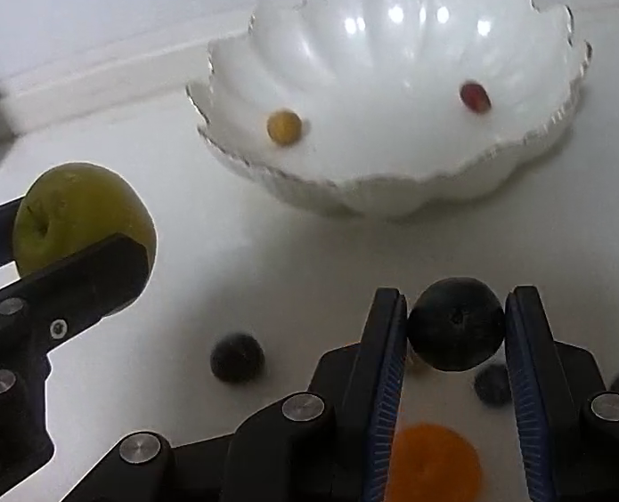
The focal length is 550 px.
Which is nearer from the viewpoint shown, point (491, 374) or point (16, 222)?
point (16, 222)

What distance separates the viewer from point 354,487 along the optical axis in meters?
0.07

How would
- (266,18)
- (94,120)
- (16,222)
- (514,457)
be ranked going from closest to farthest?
(16,222), (514,457), (266,18), (94,120)

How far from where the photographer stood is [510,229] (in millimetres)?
320

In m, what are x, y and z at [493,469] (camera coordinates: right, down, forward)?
(0.078, 0.104, 0.231)

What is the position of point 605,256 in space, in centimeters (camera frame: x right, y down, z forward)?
(17.0, 0.8, 28.7)

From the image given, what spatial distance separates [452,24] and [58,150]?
0.40 meters

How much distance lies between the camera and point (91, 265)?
0.451 ft

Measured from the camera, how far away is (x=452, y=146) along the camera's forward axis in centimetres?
37.1

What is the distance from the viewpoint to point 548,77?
0.35 meters

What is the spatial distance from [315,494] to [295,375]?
0.22m

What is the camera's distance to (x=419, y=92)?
1.393 feet

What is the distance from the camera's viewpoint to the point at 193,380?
30.6cm

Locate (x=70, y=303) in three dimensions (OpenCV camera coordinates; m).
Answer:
(-0.061, 0.015, 0.130)

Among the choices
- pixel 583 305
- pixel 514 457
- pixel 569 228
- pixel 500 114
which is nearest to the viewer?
pixel 514 457

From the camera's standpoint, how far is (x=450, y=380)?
268mm

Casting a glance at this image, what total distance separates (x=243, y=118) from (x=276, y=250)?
0.12 m

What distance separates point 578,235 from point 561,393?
25.5cm

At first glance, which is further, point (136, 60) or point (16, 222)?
point (136, 60)

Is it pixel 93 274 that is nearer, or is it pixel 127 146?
pixel 93 274

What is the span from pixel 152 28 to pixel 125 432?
1.241 ft

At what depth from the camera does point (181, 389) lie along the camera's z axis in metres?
0.30

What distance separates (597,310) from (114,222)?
242 millimetres
